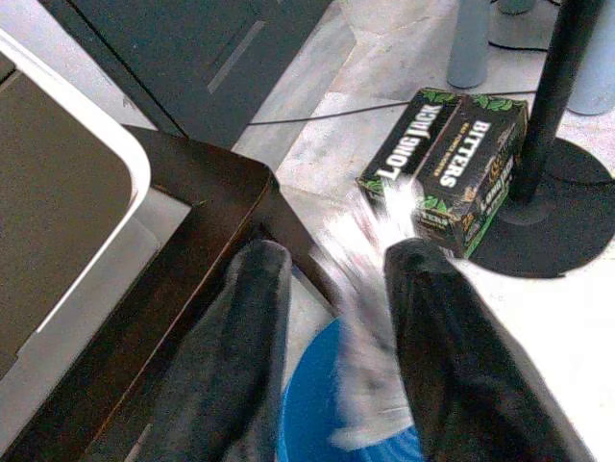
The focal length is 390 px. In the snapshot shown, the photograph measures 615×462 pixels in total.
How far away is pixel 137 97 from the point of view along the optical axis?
741 millimetres

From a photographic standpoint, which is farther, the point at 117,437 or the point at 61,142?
the point at 117,437

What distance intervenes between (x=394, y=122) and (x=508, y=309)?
1.478 ft

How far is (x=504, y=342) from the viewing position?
62mm

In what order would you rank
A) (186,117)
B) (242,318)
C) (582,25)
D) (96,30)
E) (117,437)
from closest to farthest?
(242,318) < (117,437) < (582,25) < (96,30) < (186,117)

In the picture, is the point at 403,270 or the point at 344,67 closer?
the point at 403,270

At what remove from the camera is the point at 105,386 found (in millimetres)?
295

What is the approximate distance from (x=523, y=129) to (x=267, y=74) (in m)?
0.623

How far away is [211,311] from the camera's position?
70mm

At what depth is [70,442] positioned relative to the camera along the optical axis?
0.927 feet

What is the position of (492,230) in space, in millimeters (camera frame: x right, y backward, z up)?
(316, -664, -5)

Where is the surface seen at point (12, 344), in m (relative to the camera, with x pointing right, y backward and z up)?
(-0.152, -0.198, -0.060)

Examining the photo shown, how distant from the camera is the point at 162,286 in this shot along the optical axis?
0.321 metres

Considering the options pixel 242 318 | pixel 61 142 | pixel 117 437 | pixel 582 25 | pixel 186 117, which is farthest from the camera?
pixel 186 117

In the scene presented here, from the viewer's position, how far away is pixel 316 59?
3.333ft

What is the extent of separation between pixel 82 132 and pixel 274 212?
19.1cm

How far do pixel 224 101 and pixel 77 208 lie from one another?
2.463 feet

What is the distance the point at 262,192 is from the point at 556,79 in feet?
1.267

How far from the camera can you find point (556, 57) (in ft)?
1.450

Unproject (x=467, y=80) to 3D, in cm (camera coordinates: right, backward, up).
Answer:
(33.8, -81.8, 31.3)

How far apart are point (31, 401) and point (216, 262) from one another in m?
0.182

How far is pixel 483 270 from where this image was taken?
2.145ft

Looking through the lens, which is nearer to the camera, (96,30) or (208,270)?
(208,270)
